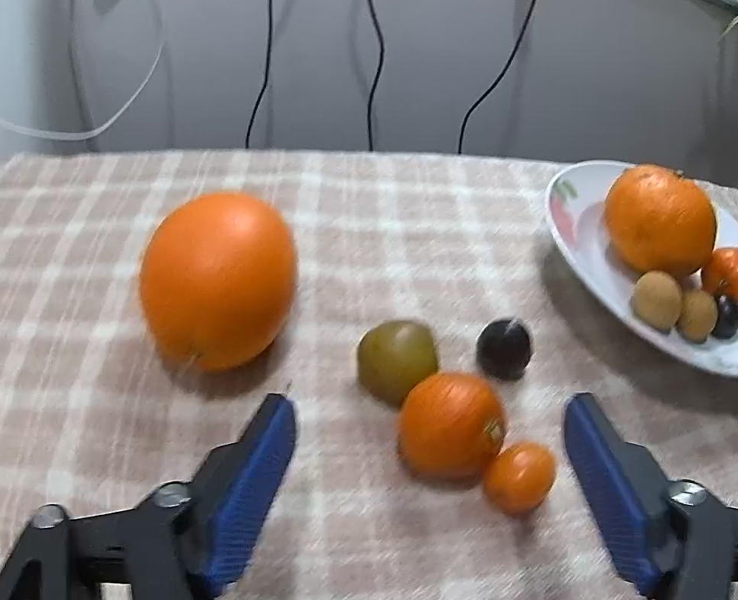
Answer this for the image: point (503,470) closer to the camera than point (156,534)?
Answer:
No
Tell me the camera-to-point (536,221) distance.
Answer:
11.2 inches
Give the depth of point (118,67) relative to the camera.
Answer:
15.9 inches
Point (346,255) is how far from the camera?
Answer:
9.7 inches
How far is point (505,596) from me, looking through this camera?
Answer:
5.3 inches
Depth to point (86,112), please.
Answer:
17.0 inches
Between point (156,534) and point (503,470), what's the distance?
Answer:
4.8 inches
